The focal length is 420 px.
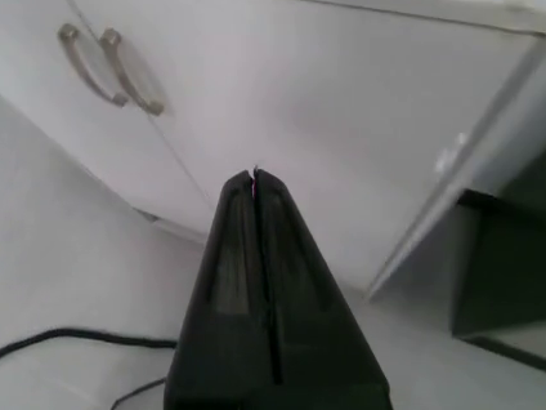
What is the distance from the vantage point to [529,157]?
89.4cm

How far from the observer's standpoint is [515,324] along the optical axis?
72.8 centimetres

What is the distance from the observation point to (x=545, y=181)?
80.9 cm

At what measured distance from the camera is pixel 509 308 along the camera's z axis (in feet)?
2.539

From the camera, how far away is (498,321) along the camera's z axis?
0.793 metres

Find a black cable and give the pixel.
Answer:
(61, 333)

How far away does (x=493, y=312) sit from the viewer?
82.1 cm

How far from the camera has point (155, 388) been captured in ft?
3.077
